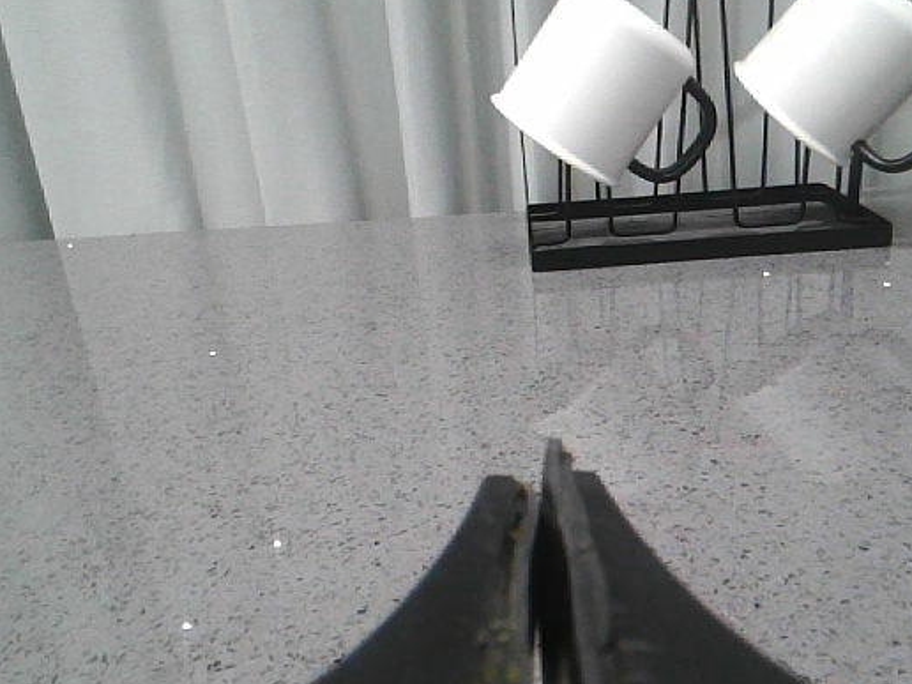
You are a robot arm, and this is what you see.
Need the cup near x=598, y=76's length. (Unit: cm) A rough figure will do.
12 centimetres

Let's figure out how wide the cup near x=598, y=76 is. (Unit: cm) A rough figure will do.
9 centimetres

At what distance from the camera does the cup near x=598, y=76 appear (cm)? A rough figure will do.
48 centimetres

